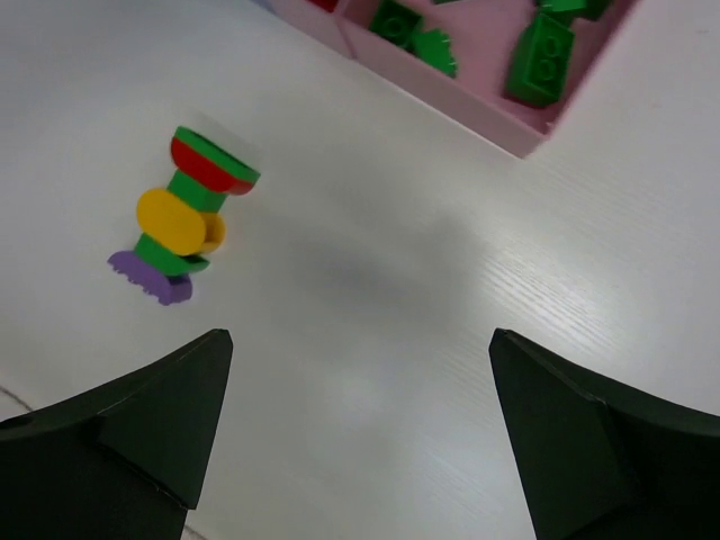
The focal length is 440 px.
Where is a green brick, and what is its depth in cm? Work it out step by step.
Location: (543, 50)
Endpoints: (513, 53), (567, 66)
Span in the image = sqrt((567 - 513)^2 + (66 - 53)^2) = 56 px
True span: about 3.7 cm
Distance = focal length * true span / span in the image = 440 * 3.7 / 56 = 29.1 cm
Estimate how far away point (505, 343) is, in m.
0.14
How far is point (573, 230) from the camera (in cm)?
32.1
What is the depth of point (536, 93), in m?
0.30
